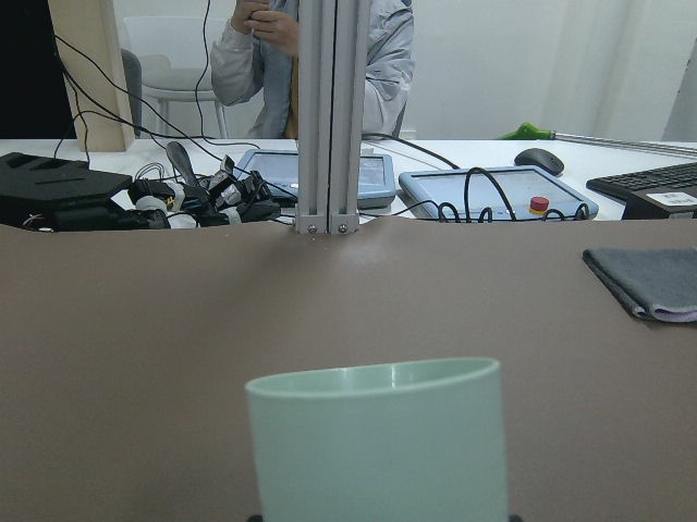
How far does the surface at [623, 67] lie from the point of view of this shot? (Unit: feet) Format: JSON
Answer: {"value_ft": 7.0}
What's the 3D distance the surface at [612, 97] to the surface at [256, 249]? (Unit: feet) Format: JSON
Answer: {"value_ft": 7.2}
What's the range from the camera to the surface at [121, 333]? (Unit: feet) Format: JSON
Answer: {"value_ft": 1.3}
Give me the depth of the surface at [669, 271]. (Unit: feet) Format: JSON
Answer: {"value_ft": 1.6}
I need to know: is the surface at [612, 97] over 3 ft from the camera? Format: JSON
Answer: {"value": true}
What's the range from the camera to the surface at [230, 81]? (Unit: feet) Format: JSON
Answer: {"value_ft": 4.5}
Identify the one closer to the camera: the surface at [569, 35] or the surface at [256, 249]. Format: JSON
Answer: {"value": "surface at [256, 249]"}
